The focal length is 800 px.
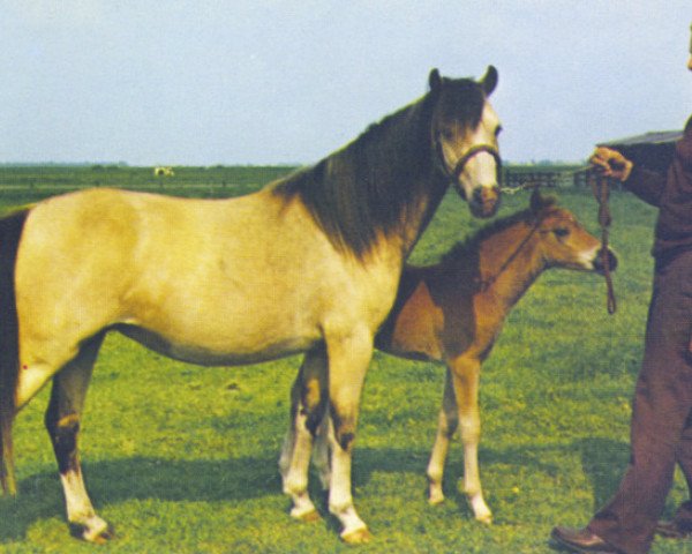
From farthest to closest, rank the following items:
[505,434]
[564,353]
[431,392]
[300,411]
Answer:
1. [564,353]
2. [431,392]
3. [505,434]
4. [300,411]

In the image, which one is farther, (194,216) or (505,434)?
(505,434)

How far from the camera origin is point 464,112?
4848mm

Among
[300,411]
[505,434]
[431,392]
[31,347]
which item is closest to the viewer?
[31,347]

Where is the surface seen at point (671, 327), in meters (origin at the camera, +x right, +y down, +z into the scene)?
(1.94, 0.30, 4.79)

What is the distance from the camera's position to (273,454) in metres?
7.46

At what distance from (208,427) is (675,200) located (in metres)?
5.44

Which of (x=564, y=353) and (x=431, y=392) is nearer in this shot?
(x=431, y=392)

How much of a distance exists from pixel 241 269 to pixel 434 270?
1.84 m

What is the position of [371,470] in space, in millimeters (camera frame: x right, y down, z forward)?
(222, 1652, 6871)

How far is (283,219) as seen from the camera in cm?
532

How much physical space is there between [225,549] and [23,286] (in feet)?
6.96

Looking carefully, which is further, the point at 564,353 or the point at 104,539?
the point at 564,353

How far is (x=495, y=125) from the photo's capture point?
489cm

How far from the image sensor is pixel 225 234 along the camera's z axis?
17.0 feet

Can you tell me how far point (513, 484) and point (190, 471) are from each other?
8.99ft

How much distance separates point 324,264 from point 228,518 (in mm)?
2030

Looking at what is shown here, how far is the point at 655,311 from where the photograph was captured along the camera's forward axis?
491 cm

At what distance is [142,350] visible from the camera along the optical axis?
42.1 ft

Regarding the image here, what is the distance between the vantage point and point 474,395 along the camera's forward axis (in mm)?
5844

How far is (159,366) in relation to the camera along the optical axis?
1174 centimetres

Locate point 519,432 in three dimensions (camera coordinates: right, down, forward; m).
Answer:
(1.73, 1.55, 8.02)

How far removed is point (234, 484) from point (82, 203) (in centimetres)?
275
